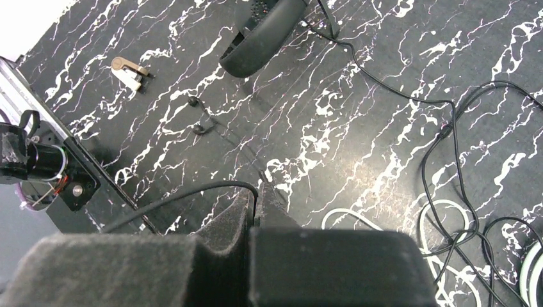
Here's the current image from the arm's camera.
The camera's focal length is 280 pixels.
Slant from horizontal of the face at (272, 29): 41°
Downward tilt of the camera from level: 74°
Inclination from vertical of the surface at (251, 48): 38°
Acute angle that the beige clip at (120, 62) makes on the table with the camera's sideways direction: 11°
